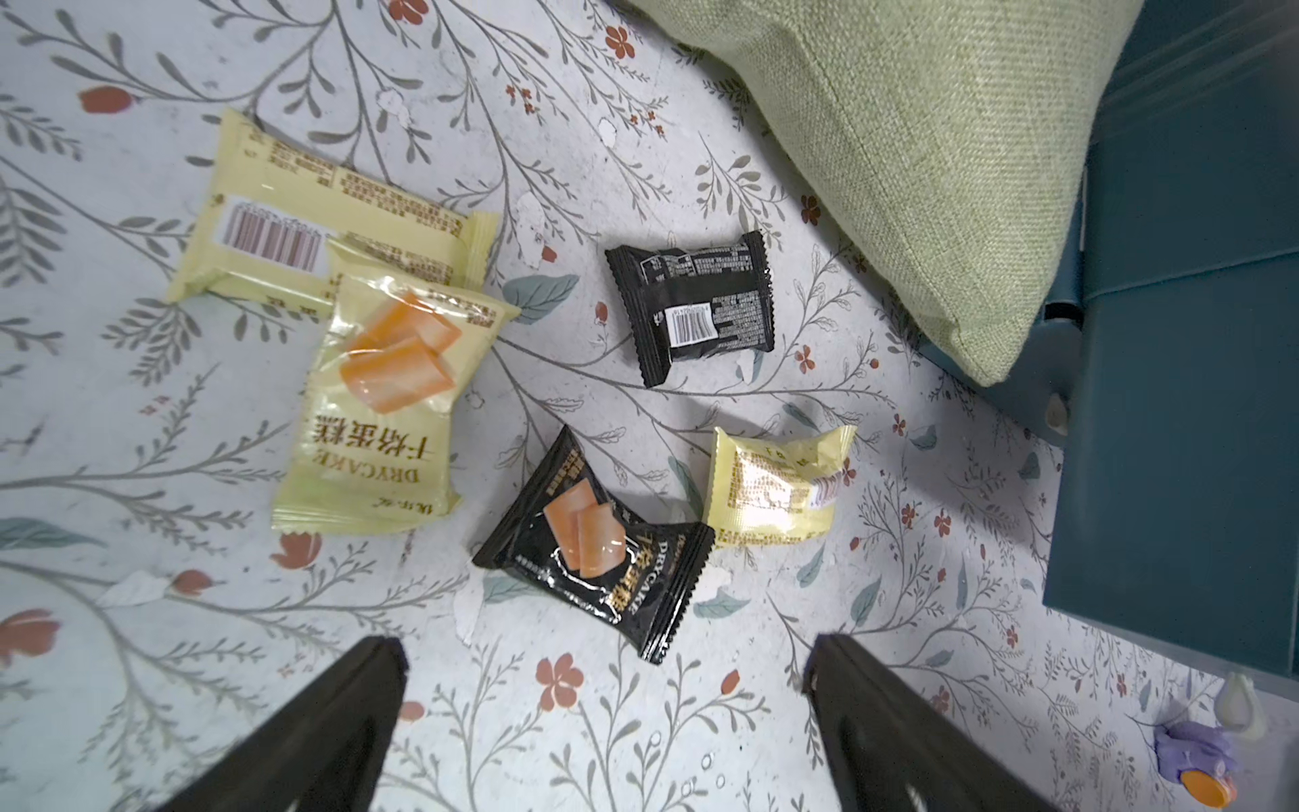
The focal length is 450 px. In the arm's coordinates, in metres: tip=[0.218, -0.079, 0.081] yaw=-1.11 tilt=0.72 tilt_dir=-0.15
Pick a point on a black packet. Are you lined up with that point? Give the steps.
Black packet: pixel (638, 596)
Spot straight below the gripper: (534, 584)
Offset right in the picture ≈ 0.036 m
Offset up in the picture ≈ -0.008 m
Picture right, in the arm's axes = (cos(yaw), sin(yaw)) = (cos(-1.11), sin(-1.11)) = (0.445, -0.896)
Picture up, in the arm's axes = (-sin(yaw), cos(yaw)) = (0.896, 0.445)
Move = offset right × picture right + offset up × picture up = 0.036 × (0.445, -0.896) + (-0.008) × (0.896, 0.445) = (0.009, -0.036) m
New position = tip + move = (0.218, -0.079) + (0.009, -0.036) = (0.227, -0.115) m
Distance to move = √(0.009² + (-0.036)²) = 0.037 m
Lined up (within 0.02 m)? 0.037 ≥ 0.02, so no
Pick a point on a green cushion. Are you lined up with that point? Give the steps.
Green cushion: pixel (927, 105)
Spot straight below the gripper: (534, 584)
Offset right in the picture ≈ 0.111 m
Offset up in the picture ≈ 0.148 m
Picture right, in the arm's axes = (cos(yaw), sin(yaw)) = (cos(-1.11), sin(-1.11)) = (0.445, -0.896)
Picture up, in the arm's axes = (-sin(yaw), cos(yaw)) = (0.896, 0.445)
Move = offset right × picture right + offset up × picture up = 0.111 × (0.445, -0.896) + 0.148 × (0.896, 0.445) = (0.182, -0.034) m
New position = tip + move = (0.218, -0.079) + (0.182, -0.034) = (0.400, -0.113) m
Distance to move = √(0.182² + (-0.034)²) = 0.185 m
Lined up (within 0.02 m)? 0.185 ≥ 0.02, so no
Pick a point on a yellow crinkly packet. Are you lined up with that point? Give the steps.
Yellow crinkly packet: pixel (773, 483)
Spot straight below the gripper: (534, 584)
Offset right in the picture ≈ 0.094 m
Offset up in the picture ≈ 0.028 m
Picture right, in the arm's axes = (cos(yaw), sin(yaw)) = (cos(-1.11), sin(-1.11)) = (0.445, -0.896)
Picture up, in the arm's axes = (-sin(yaw), cos(yaw)) = (0.896, 0.445)
Move = offset right × picture right + offset up × picture up = 0.094 × (0.445, -0.896) + 0.028 × (0.896, 0.445) = (0.067, -0.072) m
New position = tip + move = (0.218, -0.079) + (0.067, -0.072) = (0.285, -0.151) m
Distance to move = √(0.067² + (-0.072)²) = 0.098 m
Lined up (within 0.02 m)? 0.098 ≥ 0.02, so no
